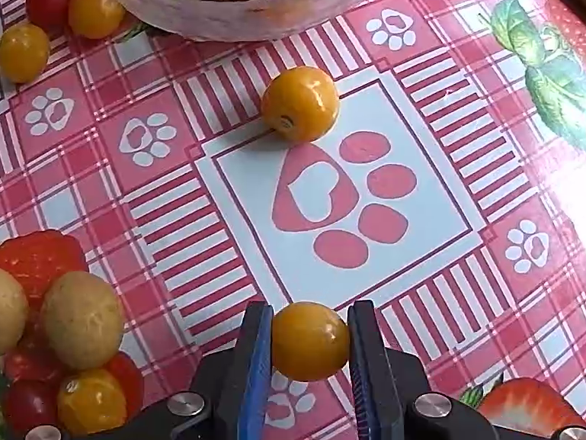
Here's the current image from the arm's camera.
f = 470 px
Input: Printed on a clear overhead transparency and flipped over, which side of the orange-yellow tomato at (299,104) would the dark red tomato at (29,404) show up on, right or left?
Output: right
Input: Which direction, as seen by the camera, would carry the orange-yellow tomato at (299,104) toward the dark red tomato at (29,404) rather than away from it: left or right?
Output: left
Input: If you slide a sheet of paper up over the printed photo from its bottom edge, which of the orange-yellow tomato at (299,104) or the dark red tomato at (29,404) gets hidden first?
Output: the dark red tomato
